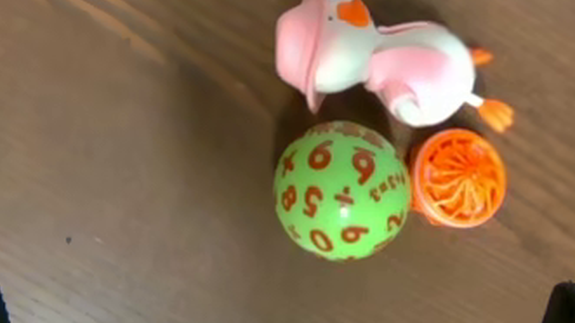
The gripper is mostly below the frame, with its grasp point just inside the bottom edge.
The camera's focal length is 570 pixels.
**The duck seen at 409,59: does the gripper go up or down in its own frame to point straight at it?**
To aim directly at the duck seen at 409,59, the end effector must shift, in its own frame, down.

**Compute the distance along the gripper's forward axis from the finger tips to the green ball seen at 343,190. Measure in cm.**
13.4 cm or so.

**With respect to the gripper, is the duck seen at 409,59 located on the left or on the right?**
Going by the photo, right.

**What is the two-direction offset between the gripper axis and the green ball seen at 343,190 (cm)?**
Go 3.5 cm to the right and 6.5 cm down.

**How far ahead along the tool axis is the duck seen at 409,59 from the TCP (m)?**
0.194 m.

